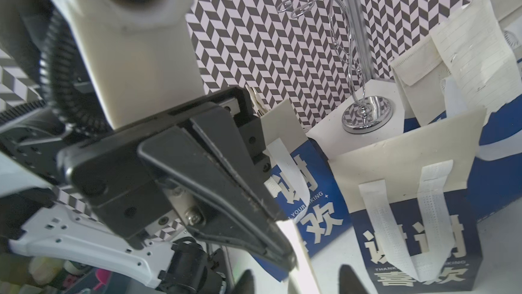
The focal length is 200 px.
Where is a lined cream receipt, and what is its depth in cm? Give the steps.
Location: (476, 52)
Endpoints: (456, 10), (505, 103)
Size in the image = sqrt((505 - 456)^2 + (103 - 10)^2) = 105 px
True size ≈ 12.2 cm
Distance from the camera = focal length * true size / size in the image = 200 * 12.2 / 105 = 23.2 cm
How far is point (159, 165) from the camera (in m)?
0.086
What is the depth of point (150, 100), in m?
0.103
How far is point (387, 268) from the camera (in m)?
0.247
